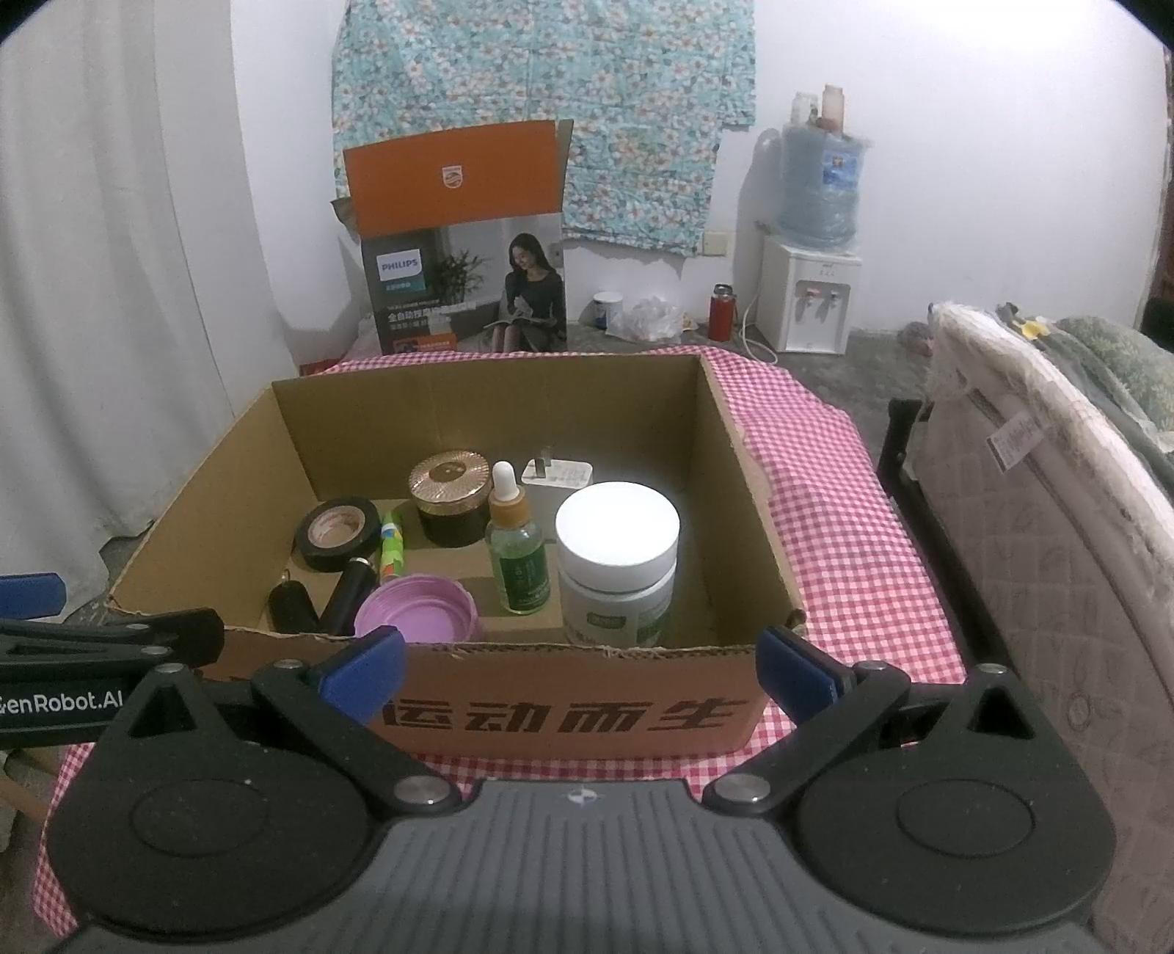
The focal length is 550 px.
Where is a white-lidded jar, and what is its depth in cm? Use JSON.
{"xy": [617, 534], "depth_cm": 21.3}
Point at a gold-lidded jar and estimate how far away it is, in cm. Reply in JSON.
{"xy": [450, 485], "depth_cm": 34.1}
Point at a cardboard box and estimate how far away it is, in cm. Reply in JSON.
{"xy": [650, 419], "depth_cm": 35.7}
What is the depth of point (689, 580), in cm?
32.4
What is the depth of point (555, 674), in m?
0.186
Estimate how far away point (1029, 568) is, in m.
0.443
